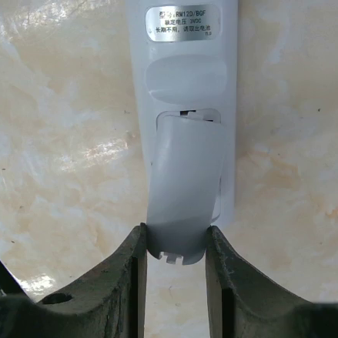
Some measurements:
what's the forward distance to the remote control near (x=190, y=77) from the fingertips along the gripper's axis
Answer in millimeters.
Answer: 39
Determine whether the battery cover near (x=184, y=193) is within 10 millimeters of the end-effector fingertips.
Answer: No.
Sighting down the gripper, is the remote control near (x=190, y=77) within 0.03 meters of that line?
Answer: No.
